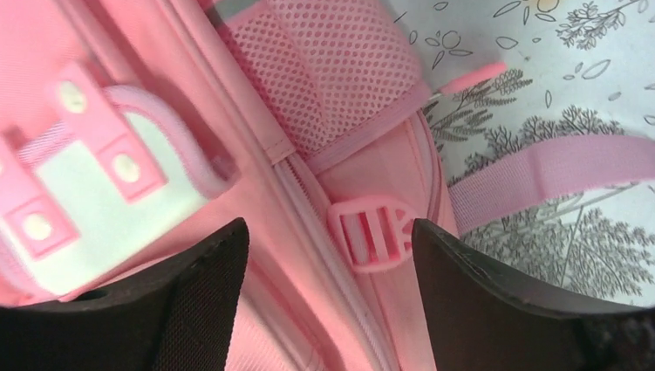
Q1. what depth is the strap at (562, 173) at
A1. approximately 6.6 inches

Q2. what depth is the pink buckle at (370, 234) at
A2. approximately 6.6 inches

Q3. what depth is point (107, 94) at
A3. approximately 5.6 inches

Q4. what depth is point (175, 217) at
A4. approximately 6.0 inches

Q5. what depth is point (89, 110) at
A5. approximately 5.7 inches

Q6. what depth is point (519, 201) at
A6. approximately 7.0 inches

